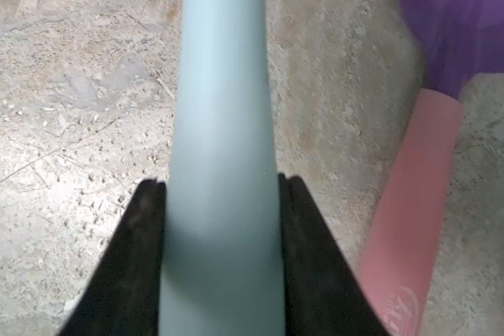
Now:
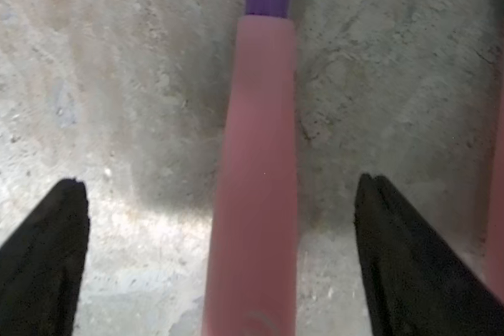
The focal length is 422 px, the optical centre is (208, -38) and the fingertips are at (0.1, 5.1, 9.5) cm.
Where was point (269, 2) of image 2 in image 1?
[450, 87]
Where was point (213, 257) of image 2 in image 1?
[368, 249]
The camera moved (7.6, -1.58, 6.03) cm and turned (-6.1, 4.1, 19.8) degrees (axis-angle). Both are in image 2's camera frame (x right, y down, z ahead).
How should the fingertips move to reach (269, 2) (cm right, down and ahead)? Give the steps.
Match in image 1: (450, 87)
Lens distortion: small
Without the rotation = (450, 87) rotated by (6.1, -4.1, -19.8) degrees = (427, -42)
Shift in x = 427 − 269 = 158 px
Pixels from centre = 427 − 208 = 219 px
Depth = (focal length × move right − pixels from centre × move ahead) ÷ shift = (422 × 7.6 − 219 × 6.03) ÷ 158 = (3207.2 − 1320.57) ÷ 158 = 1886.63 ÷ 158 = 11.9 cm
Right of the camera = (x − centre x) × depth ÷ focal length = (269 − 208) × 11.9 ÷ 422 = 1.7 cm
Down from the camera = (y − centre y) × depth ÷ focal length = (2 − (-38)) × 11.9 ÷ 422 = 1.1 cm
Offset = (right, down, depth) − fingertips = (1.7, 1.1, 11.9) − (0.1, 5.1, 9.5) = (1.6, -4.0, 2.4) cm
Between the fingers? no
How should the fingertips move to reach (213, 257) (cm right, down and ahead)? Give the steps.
Match in image 1: (368, 249)
Lens distortion: small
Without the rotation = (368, 249) rotated by (6.1, -4.1, -19.8) degrees = (399, 122)
Shift in x = 399 − 213 = 186 px
Pixels from centre = 399 − 208 = 191 px
Depth = (focal length × move right − pixels from centre × move ahead) ÷ shift = (422 × 7.6 − 191 × 6.03) ÷ 186 = (3207.2 − 1151.73) ÷ 186 = 2055.47 ÷ 186 = 11.1 cm
Right of the camera ≈ 0.1 cm
Down from the camera ≈ 7.2 cm
Offset = (right, down, depth) − fingertips = (0.1, 7.2, 11.1) − (0.1, 5.1, 9.5) = (0.0, 2.1, 1.6) cm
Between the fingers? no
